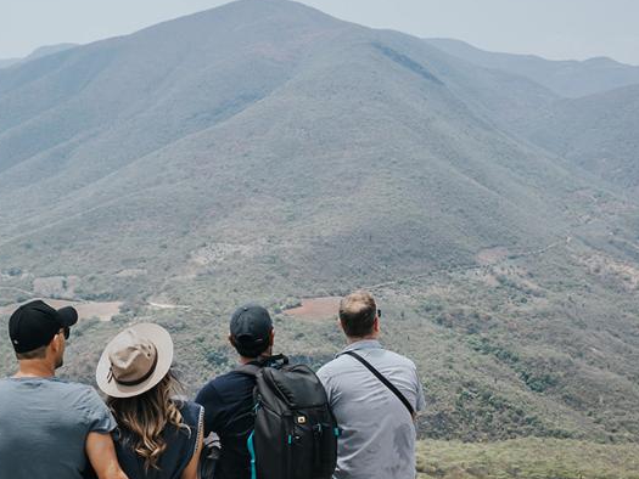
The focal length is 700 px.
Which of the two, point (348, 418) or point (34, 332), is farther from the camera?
point (348, 418)

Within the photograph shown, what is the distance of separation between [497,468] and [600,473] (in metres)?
4.30

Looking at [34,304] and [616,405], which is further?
[616,405]

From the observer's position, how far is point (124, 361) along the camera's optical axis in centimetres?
420

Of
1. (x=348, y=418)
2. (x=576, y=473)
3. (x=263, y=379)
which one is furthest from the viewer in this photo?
(x=576, y=473)

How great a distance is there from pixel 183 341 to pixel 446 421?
3155 cm

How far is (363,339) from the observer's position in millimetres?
6052

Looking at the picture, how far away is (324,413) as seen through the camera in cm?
491

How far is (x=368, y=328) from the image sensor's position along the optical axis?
5.95 metres

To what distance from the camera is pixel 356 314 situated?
5.93m

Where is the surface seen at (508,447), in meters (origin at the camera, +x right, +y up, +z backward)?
(11.02, -12.65, -42.56)

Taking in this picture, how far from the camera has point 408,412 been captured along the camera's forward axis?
5932mm

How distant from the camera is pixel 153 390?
429cm

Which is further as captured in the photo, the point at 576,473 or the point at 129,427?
the point at 576,473

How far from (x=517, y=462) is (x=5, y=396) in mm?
34168

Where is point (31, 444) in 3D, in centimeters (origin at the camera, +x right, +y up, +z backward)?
(-172, -123, -395)

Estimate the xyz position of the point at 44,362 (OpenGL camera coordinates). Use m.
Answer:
(-1.73, -0.79, -4.19)

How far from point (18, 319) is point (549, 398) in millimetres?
66690

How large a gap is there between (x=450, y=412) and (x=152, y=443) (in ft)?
179

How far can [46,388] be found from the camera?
4.06m

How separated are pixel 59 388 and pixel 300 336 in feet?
237

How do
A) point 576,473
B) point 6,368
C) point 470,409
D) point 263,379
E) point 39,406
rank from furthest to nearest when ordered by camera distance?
point 6,368 → point 470,409 → point 576,473 → point 263,379 → point 39,406

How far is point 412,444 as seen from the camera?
625 centimetres
